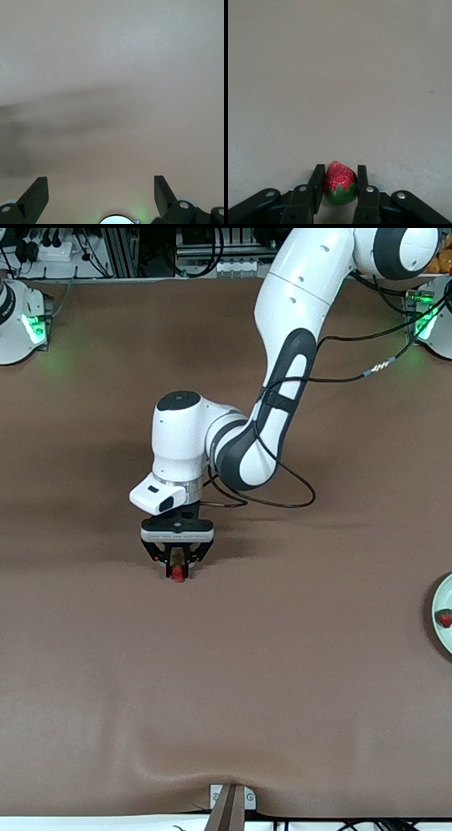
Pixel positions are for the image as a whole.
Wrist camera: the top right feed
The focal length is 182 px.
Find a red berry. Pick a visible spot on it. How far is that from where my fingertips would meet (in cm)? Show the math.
Where the fingertips would meet: pixel (340, 182), depth: about 16.4 cm
Red berry: pixel (340, 182), depth: about 13.8 cm
Forward = object depth - fingertip depth = 13.8 - 16.4 = -2.6 cm
Right of the fingertips: about 0.1 cm
Down from the fingertips: about -1.0 cm
Total distance = sqrt(forward^2 + right^2 + down^2) = sqrt((-2.6)^2 + 0.1^2 + (-1.0)^2) = 2.8 cm
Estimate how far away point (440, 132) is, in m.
0.201
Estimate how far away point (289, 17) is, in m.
0.256
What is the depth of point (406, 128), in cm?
19.9
